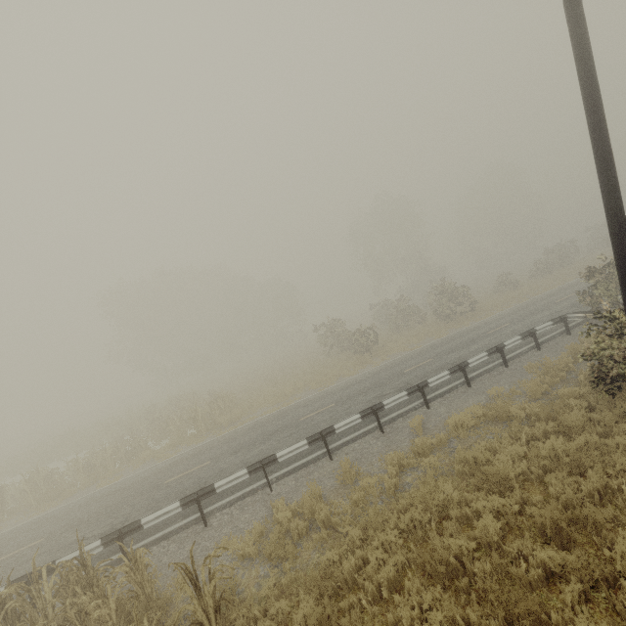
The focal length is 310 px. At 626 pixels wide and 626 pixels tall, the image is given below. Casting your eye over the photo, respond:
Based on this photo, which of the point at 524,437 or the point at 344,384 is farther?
the point at 344,384

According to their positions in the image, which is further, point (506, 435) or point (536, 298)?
point (536, 298)

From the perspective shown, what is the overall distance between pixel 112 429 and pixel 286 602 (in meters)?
26.6

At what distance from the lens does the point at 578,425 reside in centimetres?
724

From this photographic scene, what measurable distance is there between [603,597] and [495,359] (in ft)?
33.7

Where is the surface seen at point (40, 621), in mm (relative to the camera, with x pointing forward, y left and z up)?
(5301, 4613, -5226)

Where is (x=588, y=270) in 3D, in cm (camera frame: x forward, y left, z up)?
(1349, -1187, 183)

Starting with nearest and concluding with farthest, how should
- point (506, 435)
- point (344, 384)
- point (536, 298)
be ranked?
point (506, 435) < point (344, 384) < point (536, 298)

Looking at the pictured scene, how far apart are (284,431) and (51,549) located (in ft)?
27.3

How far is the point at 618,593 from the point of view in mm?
3951

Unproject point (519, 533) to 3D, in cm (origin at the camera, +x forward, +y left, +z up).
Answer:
(550, -363, -387)

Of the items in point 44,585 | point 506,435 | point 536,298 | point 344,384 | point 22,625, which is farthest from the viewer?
point 536,298

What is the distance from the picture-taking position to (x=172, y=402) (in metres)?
27.1

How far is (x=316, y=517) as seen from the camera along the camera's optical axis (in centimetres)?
702

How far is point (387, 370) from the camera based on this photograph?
1742 cm

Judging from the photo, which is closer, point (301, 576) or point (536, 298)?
point (301, 576)

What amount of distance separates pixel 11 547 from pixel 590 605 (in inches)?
664

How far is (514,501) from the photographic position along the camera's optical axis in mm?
5855

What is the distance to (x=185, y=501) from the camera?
29.3ft

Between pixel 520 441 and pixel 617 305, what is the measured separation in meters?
9.36

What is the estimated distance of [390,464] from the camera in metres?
8.32

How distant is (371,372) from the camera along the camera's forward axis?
18.5 metres
